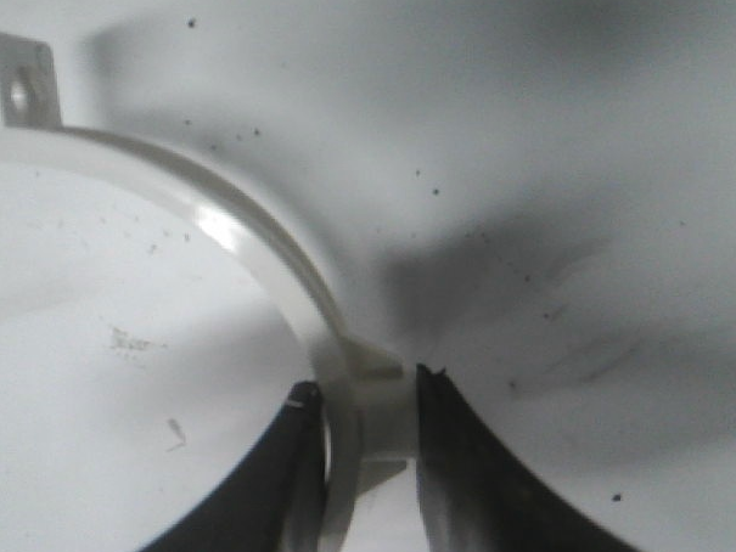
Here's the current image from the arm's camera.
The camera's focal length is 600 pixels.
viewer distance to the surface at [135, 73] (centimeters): 13.0
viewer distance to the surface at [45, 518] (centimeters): 15.6
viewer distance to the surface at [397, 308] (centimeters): 14.3
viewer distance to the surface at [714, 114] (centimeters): 13.3
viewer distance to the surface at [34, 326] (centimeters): 14.5
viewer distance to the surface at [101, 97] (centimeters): 13.2
